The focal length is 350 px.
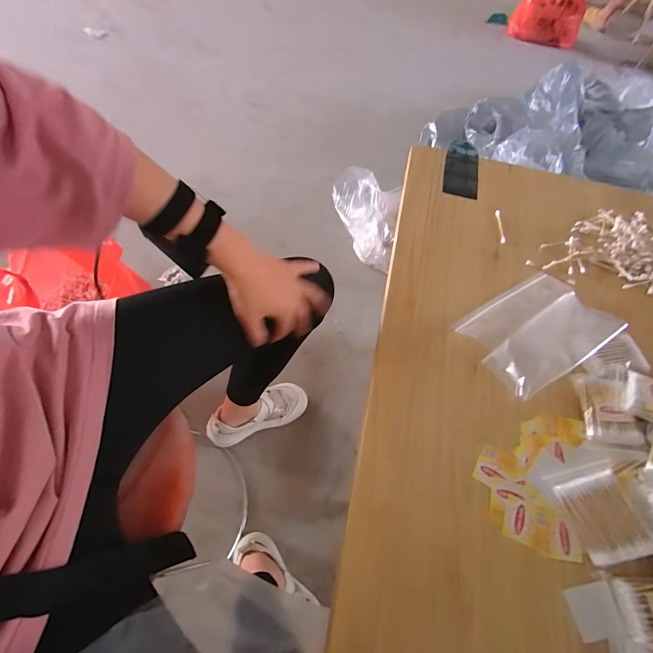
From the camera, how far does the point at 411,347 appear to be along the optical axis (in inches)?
18.33

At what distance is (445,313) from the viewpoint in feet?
1.576

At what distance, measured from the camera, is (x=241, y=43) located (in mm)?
2079

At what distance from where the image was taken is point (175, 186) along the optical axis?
35.5 centimetres

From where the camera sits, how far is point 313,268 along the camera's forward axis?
1.706ft

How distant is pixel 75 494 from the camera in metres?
0.310

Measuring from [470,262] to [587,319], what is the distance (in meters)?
0.169

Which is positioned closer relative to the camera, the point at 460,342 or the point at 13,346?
the point at 13,346

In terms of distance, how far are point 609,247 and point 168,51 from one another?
2617 millimetres

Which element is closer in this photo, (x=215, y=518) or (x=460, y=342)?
(x=460, y=342)

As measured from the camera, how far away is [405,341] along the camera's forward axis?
0.470m

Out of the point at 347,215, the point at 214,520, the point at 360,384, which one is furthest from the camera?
the point at 347,215

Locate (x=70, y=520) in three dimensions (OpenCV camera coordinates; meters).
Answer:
(-0.221, 0.167, 0.303)

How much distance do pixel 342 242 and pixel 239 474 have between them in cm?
84.6

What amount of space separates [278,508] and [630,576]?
0.704m

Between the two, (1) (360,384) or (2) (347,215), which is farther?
(2) (347,215)

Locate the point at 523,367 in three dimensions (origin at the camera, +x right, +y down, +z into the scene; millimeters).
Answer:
(238, 49, 425)

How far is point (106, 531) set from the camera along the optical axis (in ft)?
1.182

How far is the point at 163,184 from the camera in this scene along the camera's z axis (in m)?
0.352

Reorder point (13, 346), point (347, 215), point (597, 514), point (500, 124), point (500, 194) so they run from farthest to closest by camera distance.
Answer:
point (500, 124) > point (347, 215) > point (500, 194) > point (597, 514) > point (13, 346)

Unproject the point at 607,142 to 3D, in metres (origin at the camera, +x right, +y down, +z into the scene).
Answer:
(1.170, -0.765, 1.461)

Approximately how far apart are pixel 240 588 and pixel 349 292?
2.987 feet

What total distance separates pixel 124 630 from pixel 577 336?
0.577m
